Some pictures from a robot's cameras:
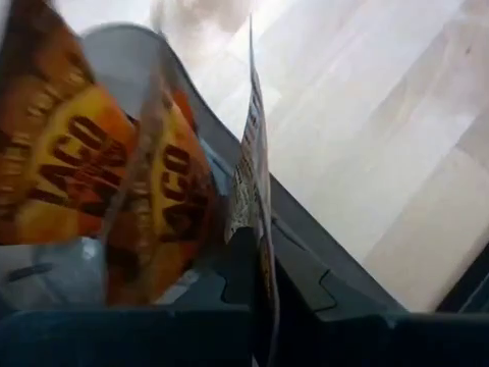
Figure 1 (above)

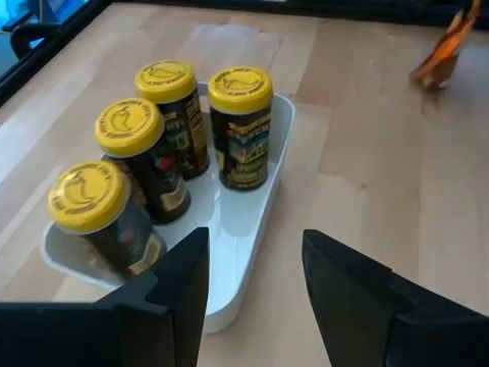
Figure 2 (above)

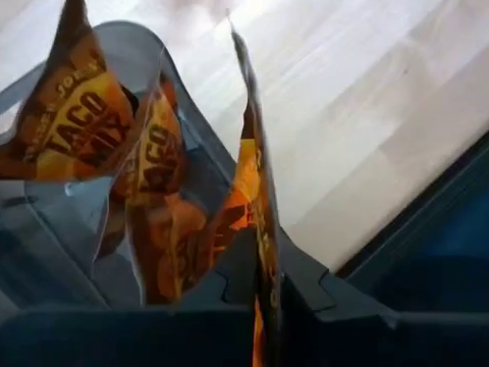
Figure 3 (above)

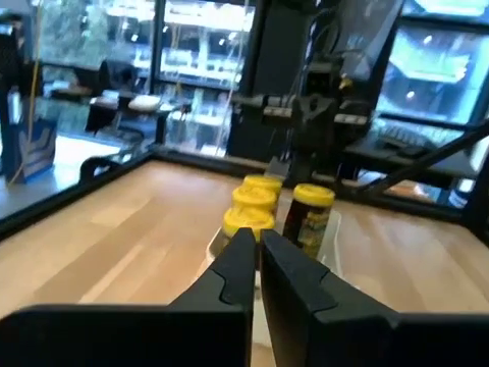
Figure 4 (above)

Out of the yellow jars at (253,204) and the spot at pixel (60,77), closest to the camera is the yellow jars at (253,204).
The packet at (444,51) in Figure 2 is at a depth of 37 centimetres.
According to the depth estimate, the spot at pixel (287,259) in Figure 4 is 8 centimetres from the camera.
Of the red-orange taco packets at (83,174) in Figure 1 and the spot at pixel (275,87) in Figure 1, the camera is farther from the spot at pixel (275,87) in Figure 1.
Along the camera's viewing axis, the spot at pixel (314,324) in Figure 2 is 25 centimetres out.
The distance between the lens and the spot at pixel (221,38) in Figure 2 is 50 centimetres.
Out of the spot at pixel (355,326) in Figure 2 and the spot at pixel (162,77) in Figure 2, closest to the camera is the spot at pixel (355,326) in Figure 2.
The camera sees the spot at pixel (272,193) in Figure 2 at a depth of 27 centimetres.
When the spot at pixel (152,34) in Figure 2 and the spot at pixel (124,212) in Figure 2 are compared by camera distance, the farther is the spot at pixel (152,34) in Figure 2.
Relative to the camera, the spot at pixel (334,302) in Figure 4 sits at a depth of 6 centimetres.
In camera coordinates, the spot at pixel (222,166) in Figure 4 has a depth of 79 centimetres.
